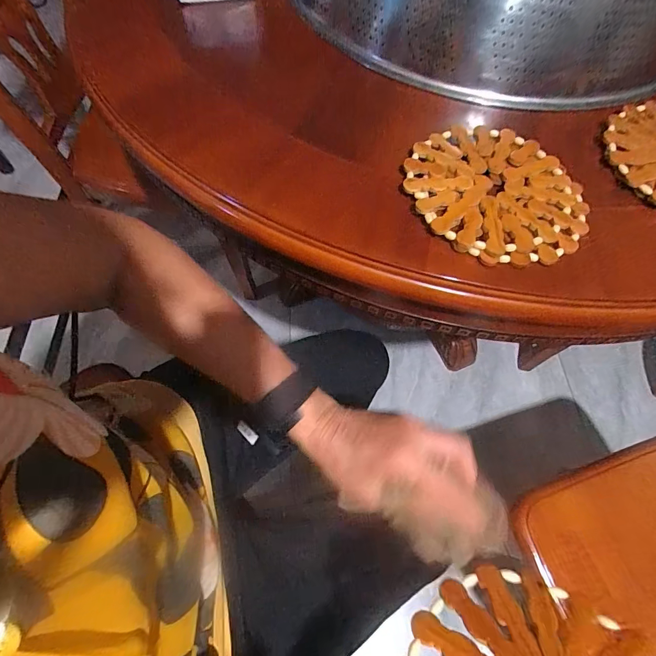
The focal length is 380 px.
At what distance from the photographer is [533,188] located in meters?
0.37

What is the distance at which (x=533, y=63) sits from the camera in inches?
16.22

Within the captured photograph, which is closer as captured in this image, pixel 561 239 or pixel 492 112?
pixel 561 239

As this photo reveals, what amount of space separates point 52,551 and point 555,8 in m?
0.59

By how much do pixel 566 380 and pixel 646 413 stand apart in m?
0.23

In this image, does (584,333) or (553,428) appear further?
(553,428)

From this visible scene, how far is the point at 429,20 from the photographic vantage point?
0.41 metres

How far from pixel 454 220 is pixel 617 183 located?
189 mm

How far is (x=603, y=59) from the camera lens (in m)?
0.42

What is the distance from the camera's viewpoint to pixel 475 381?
106.1cm

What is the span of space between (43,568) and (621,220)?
50.8 centimetres

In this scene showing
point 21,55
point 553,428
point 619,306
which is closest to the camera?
point 619,306

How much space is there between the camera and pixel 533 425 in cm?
101.0

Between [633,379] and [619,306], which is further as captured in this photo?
[633,379]

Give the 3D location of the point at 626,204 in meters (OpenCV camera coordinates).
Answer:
(0.298, -0.123, 0.379)

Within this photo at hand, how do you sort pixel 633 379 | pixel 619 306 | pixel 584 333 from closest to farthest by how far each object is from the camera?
pixel 619 306
pixel 584 333
pixel 633 379

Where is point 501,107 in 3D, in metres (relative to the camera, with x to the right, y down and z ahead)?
(0.203, -0.259, 0.444)

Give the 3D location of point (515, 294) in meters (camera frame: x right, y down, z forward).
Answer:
(0.164, -0.029, 0.332)

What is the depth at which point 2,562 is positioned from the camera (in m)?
0.16

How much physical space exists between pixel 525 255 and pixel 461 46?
0.840 ft

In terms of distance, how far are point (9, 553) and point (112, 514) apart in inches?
1.95

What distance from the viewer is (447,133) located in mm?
396

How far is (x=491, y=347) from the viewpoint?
1.09 meters
